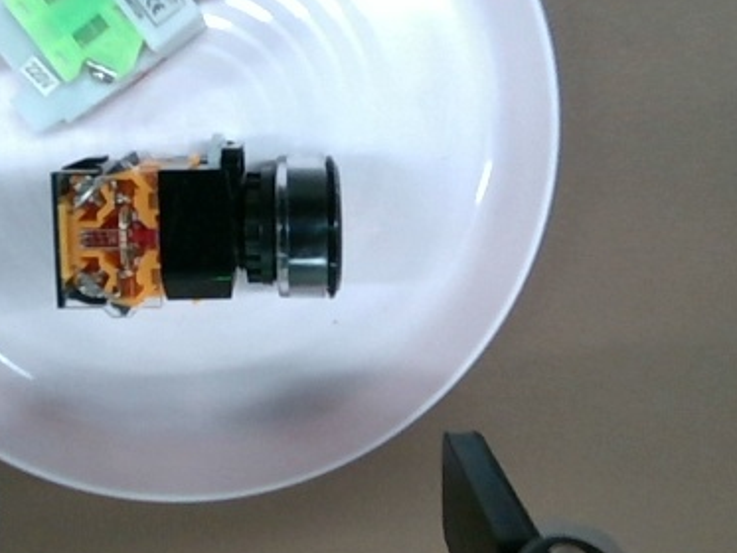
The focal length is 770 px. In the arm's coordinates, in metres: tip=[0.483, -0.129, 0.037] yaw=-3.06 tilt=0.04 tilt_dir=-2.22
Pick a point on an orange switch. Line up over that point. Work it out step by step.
Orange switch: at (190, 230)
Where the gripper would land: (221, 378)
Error right in the image: about -0.005 m
Error up in the image: about 0.045 m
Image right, in the arm's axes = (cos(yaw), sin(yaw)) = (cos(-3.06), sin(-3.06)) = (-0.997, -0.082)
Image up, in the arm's axes = (-sin(yaw), cos(yaw)) = (0.082, -0.997)
Move = error right * image right + error up * image up = -0.005 * (-0.997, -0.082) + 0.045 * (0.082, -0.997) = (0.009, -0.044) m
Goal = tip + move = (0.483, -0.129) + (0.009, -0.044) = (0.492, -0.173) m
Distance to move = sqrt(0.009^2 + (-0.044)^2) = 0.045 m
Already lined up (within 0.02 m)? 0.045 >= 0.02, so no
